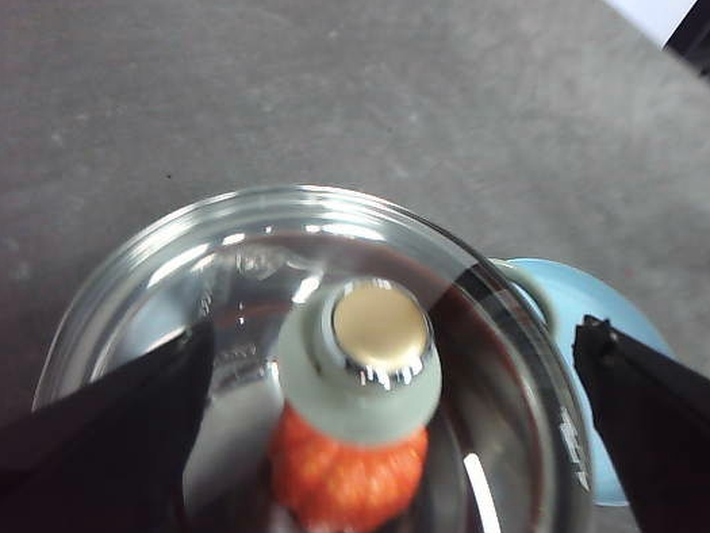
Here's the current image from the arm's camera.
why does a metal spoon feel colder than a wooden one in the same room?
Metal conducts heat away from your hand faster than wood does.
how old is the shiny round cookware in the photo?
Can't tell its age from a photo.
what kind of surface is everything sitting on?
a plain dark grey surface
How far does the hand need to go straight ahead to be even with the lid at 313,363? (Unit: inches)
3.9 inches
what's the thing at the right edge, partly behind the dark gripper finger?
It's a light blue, round, flat item that looks like a plate.
How far must the end effector travel sideways and vertically to aim directly at the lid at 313,363? (Unit: inches)
left by 1.4 inches, then down by 2.9 inches
